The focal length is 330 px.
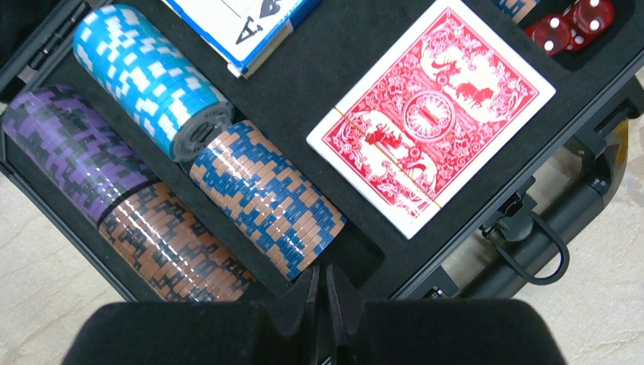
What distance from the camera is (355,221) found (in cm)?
15.2

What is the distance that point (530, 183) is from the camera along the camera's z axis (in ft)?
0.485

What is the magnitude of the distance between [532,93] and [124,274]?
20.9cm

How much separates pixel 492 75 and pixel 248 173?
113 millimetres

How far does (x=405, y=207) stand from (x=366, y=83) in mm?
58

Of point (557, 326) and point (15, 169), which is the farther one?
point (557, 326)

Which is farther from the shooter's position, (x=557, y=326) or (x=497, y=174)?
(x=557, y=326)

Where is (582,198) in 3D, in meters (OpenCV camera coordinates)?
(0.136, 0.007, 0.174)

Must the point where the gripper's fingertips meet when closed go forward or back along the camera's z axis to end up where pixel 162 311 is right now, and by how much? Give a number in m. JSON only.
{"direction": "back", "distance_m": 0.113}

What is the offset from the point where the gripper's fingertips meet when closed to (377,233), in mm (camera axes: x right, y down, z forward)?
(25, -14, 5)

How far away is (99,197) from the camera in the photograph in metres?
0.147

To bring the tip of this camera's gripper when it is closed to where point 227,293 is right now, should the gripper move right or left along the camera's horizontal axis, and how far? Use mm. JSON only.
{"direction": "left", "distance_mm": 42}

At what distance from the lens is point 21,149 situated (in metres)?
0.155

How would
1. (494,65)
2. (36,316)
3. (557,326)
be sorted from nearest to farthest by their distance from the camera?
(494,65), (557,326), (36,316)

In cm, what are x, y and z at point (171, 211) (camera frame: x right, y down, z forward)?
(-7.3, 1.1, 15.3)

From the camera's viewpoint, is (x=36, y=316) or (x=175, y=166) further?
(x=36, y=316)

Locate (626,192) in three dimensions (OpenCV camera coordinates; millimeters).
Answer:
(177, 3, 193)

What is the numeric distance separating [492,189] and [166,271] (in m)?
0.150

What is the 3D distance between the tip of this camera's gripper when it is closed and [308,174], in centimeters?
4.3

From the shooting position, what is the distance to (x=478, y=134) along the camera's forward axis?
0.142 m

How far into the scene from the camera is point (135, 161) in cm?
15.8

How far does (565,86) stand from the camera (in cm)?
14.4

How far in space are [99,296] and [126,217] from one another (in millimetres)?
116

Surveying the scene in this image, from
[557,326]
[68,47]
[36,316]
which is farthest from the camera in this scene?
[36,316]

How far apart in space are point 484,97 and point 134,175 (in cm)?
16.2

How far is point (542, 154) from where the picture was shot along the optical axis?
14.5 centimetres

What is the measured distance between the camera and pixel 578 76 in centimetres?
14.4
